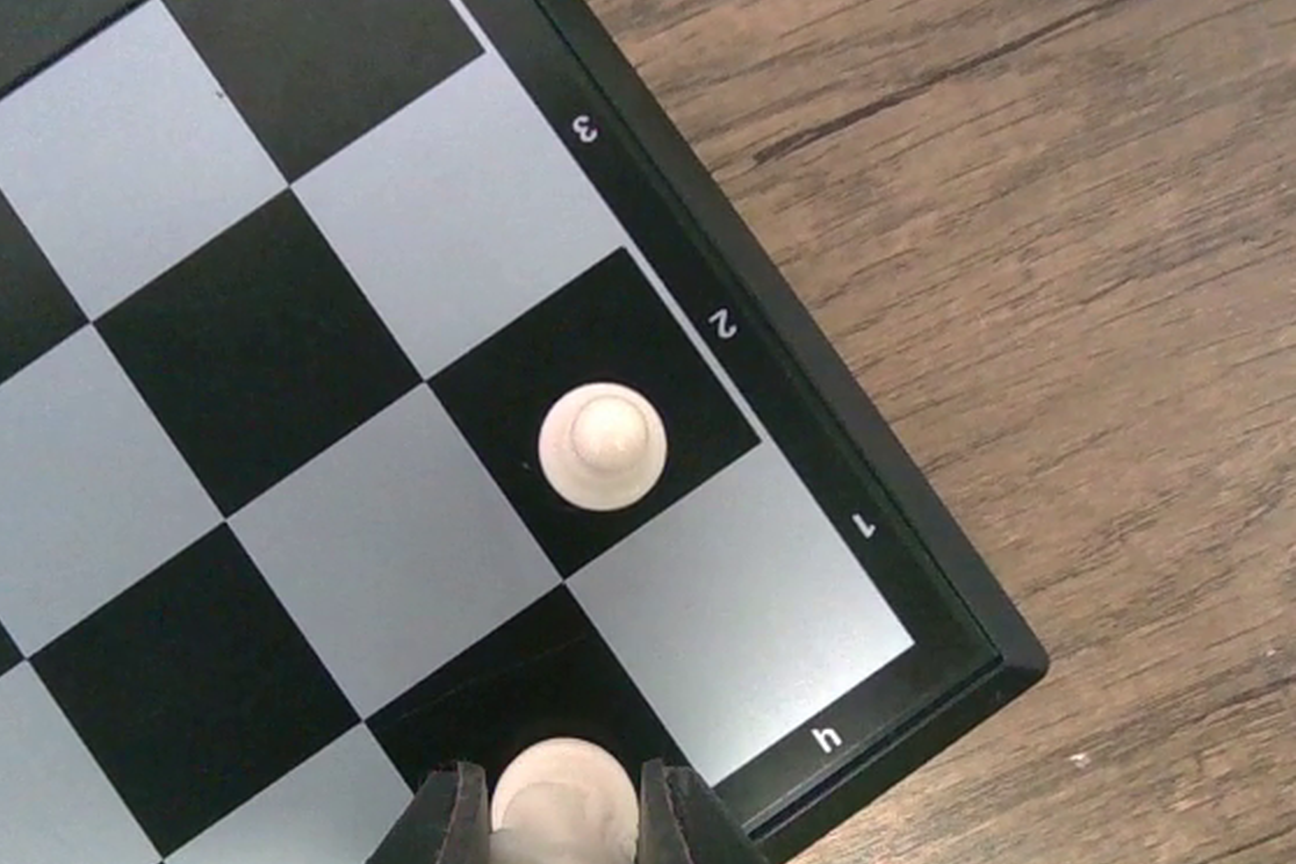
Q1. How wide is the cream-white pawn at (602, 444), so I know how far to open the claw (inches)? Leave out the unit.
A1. 0.6

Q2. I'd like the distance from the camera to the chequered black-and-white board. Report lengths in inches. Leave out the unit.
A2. 4.7

